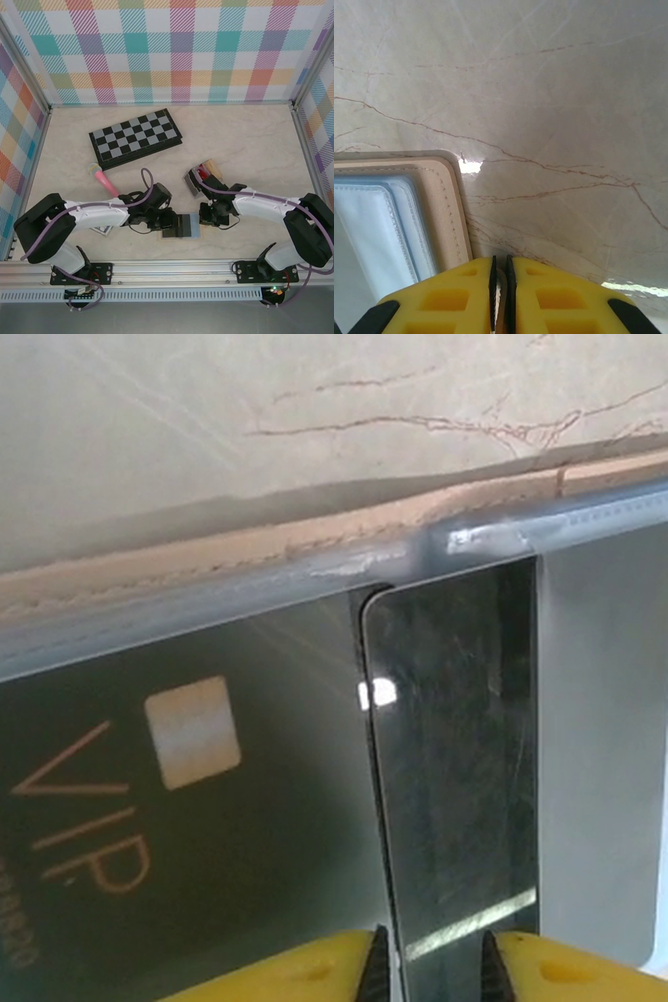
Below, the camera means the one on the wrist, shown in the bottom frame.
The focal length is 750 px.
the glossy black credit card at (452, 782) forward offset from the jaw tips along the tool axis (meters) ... 0.02
